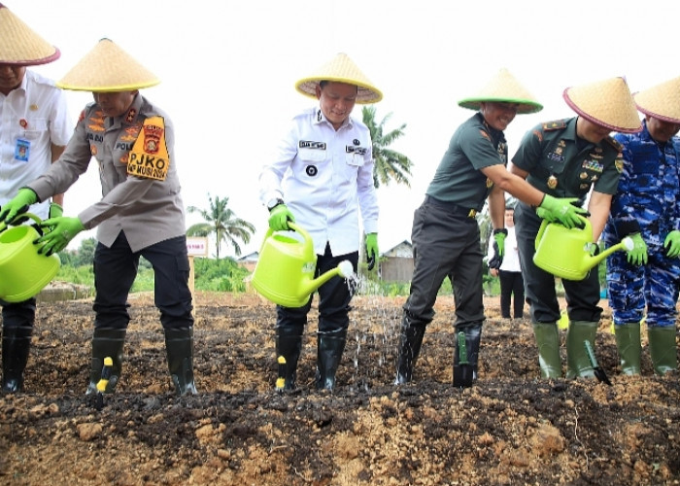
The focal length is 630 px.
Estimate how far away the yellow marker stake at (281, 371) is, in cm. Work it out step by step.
Opposite edges: (283, 355), (280, 391)
Physical span ≈ 17.7 cm
Apparent span = sqrt((283 - 280)^2 + (391 - 355)^2) = 36 px
Distance from the camera = focal length * physical span / apparent span = 630 * 17.7 / 36 = 309.8 cm
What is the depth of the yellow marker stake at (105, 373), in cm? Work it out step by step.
Opposite edges: (110, 356), (99, 393)
Physical span ≈ 14.9 cm
Apparent span = sqrt((110 - 99)^2 + (393 - 356)^2) = 39 px
Distance from the camera = focal length * physical span / apparent span = 630 * 14.9 / 39 = 240.7 cm
